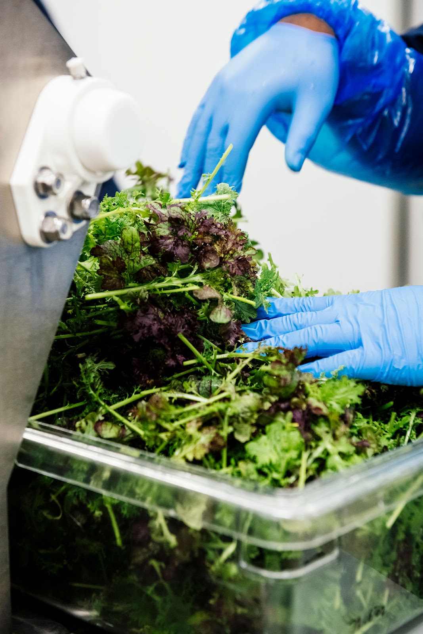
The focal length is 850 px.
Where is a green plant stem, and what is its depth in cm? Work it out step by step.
Position in the image: (146, 287)
Endpoints: (85, 296), (201, 277)
Size in the image = √((201 − 85)² + (296 − 277)²) = 118 px
True size ≈ 8.1 cm
Distance from the camera = focal length × true size / size in the image = 850 × 8.1 / 118 = 58.3 cm
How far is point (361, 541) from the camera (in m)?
0.48
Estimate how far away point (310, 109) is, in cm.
82.8
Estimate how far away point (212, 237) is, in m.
0.61
